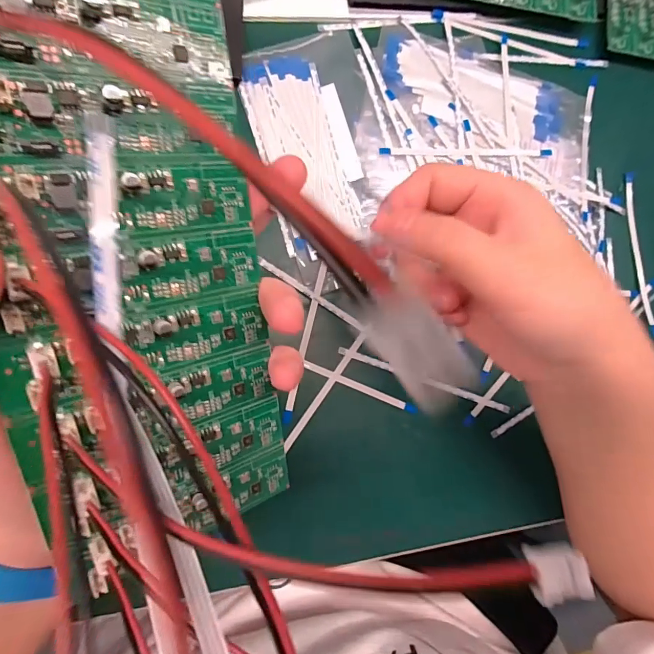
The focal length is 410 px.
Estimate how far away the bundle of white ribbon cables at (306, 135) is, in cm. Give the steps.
Edges: (290, 58), (348, 234)
Real span ~ 11.8 cm
Span in the image = sqrt((348 - 290)**2 + (234 - 58)**2) = 185 px
Distance from the camera = focal length * real span / span in the image = 410 * 11.8 / 185 = 26.2 cm
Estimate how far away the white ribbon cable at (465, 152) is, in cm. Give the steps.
Edges: (379, 152), (552, 153)
Real span ~ 11.4 cm
Span in the image = sqrt((552 - 379)**2 + (153 - 152)**2) = 173 px
Distance from the camera = focal length * real span / span in the image = 410 * 11.4 / 173 = 27.0 cm
